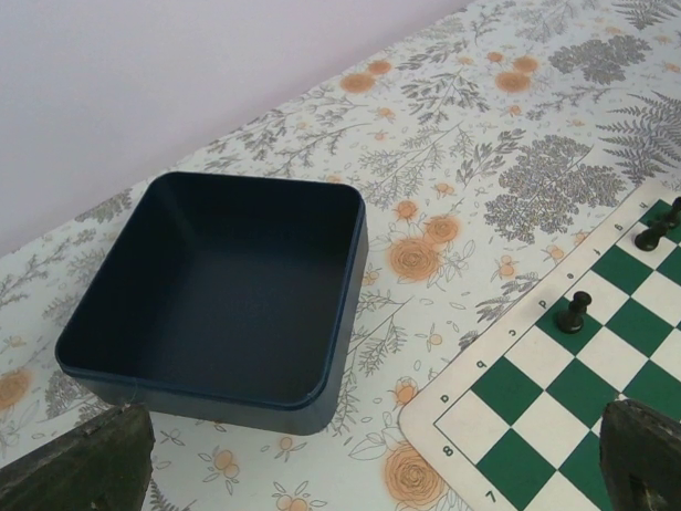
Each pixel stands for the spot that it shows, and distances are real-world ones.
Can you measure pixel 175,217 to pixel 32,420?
18.8 cm

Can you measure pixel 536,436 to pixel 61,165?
46.4 cm

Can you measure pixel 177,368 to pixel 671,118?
53.7 cm

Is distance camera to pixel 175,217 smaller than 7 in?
no

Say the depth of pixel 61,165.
45.7 cm

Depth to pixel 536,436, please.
30.9 cm

